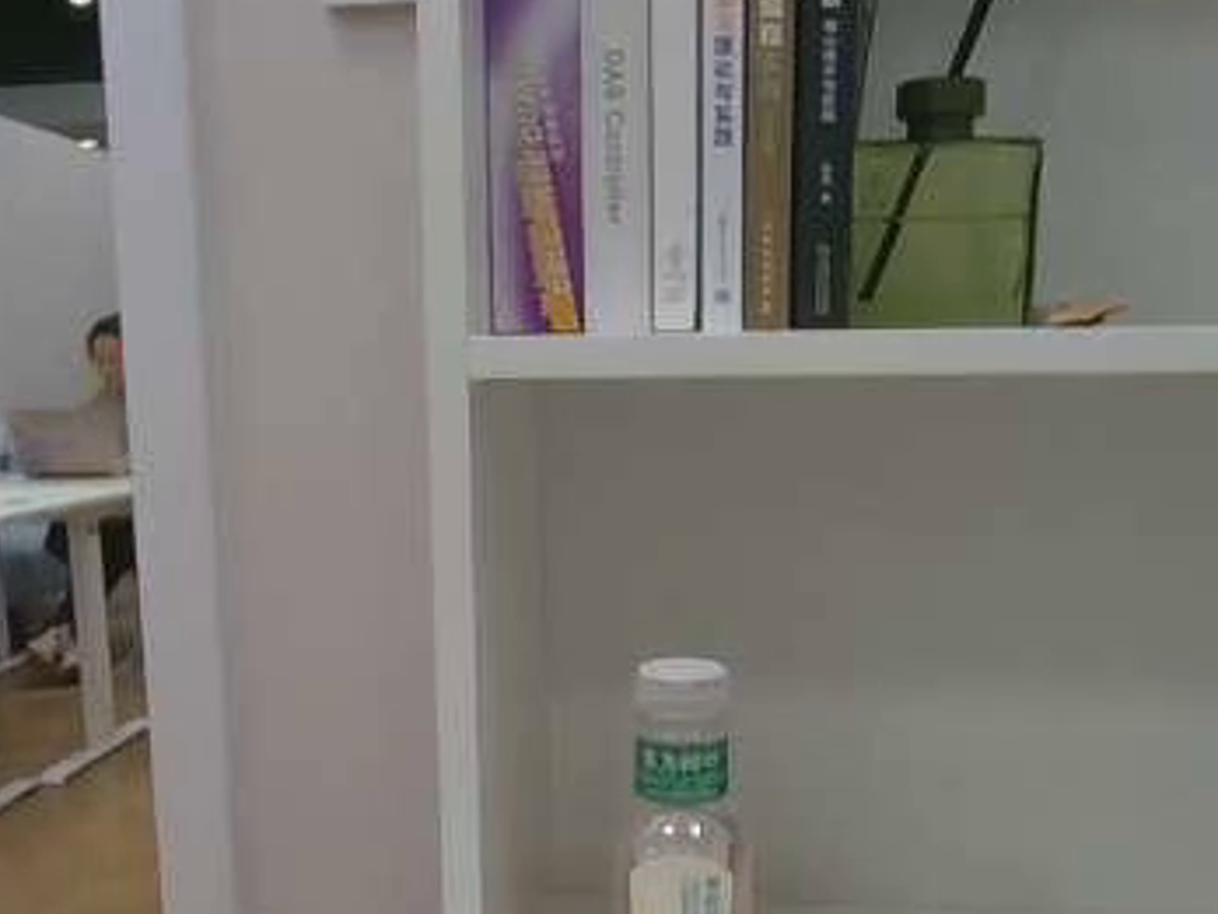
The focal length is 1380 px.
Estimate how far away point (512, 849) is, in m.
0.73
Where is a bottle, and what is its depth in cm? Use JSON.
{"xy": [684, 863], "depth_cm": 58.8}
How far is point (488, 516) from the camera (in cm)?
64.5
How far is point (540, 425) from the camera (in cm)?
81.8
